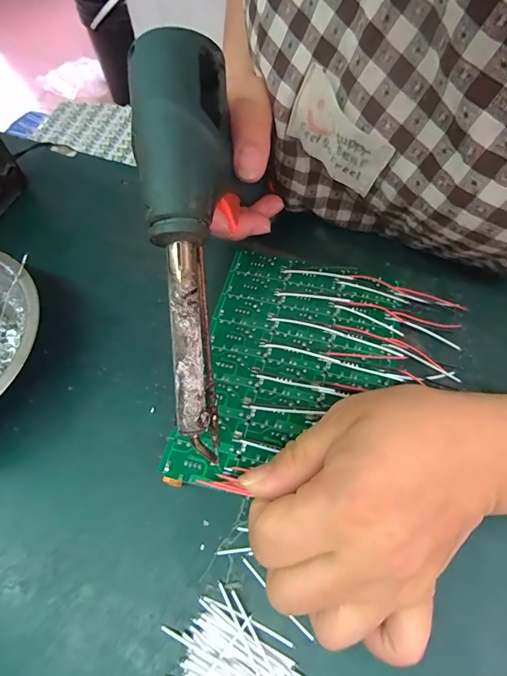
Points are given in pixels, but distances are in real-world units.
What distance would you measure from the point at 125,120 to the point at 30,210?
1.895 feet

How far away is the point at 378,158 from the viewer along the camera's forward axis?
0.182 m

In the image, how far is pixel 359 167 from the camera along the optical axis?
0.638ft

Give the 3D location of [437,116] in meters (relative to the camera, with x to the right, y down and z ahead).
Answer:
(0.078, -0.093, 0.157)

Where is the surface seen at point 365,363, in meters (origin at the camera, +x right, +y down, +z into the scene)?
(0.066, 0.015, 0.218)

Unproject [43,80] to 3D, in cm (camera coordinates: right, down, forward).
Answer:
(-115.2, -141.5, 204.9)

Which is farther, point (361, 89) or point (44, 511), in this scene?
point (44, 511)

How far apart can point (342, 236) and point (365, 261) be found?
1.11 inches

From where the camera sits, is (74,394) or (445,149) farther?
(74,394)

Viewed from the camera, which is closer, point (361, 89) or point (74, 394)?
point (361, 89)

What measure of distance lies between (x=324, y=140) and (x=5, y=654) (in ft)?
0.957

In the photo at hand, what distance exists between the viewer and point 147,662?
0.540 feet

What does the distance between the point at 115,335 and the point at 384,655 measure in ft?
0.707

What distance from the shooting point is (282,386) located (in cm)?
21.1

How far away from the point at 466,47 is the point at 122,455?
237mm

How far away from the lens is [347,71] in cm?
17.2

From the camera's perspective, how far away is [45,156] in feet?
1.078

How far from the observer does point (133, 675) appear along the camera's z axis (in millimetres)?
162

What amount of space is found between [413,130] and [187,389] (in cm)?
15.2

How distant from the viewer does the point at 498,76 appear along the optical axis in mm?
132

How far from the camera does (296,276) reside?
0.811ft

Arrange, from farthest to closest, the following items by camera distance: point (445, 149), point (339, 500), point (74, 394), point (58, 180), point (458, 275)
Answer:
point (58, 180) → point (458, 275) → point (74, 394) → point (445, 149) → point (339, 500)

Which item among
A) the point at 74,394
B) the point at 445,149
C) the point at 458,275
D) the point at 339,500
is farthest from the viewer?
the point at 458,275
